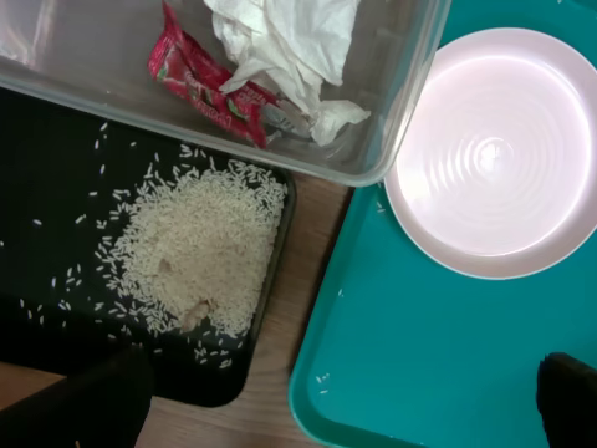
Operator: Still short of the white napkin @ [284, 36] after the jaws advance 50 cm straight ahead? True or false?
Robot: false
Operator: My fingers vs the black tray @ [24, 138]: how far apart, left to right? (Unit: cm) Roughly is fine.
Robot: left by 24 cm
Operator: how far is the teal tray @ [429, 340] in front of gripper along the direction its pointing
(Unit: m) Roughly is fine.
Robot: 0.19 m
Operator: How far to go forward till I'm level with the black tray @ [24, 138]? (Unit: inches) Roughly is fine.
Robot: 9 in
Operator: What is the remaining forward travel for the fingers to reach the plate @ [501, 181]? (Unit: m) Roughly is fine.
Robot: 0.24 m
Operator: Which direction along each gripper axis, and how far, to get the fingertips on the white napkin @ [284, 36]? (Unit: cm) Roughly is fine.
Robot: left by 4 cm, up by 7 cm and forward by 21 cm
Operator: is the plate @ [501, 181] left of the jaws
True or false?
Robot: false
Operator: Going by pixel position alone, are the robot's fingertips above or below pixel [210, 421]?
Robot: above
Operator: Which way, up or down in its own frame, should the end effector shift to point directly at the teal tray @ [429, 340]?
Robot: down
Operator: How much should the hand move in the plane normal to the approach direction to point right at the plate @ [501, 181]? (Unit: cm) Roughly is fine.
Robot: right by 12 cm and down by 4 cm
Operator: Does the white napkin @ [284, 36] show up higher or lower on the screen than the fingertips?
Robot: higher
